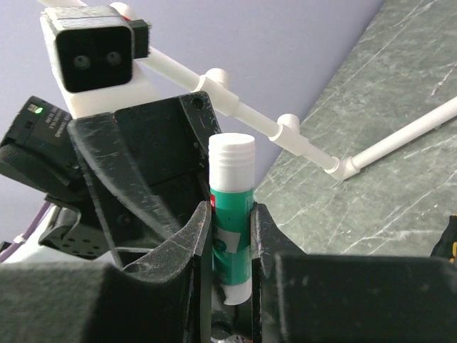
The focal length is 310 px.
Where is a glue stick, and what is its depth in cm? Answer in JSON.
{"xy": [230, 146], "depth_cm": 12.5}
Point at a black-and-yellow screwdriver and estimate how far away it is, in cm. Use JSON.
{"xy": [445, 249], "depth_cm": 38.9}
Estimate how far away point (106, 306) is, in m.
0.034
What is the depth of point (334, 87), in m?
0.743
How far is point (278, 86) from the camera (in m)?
0.749
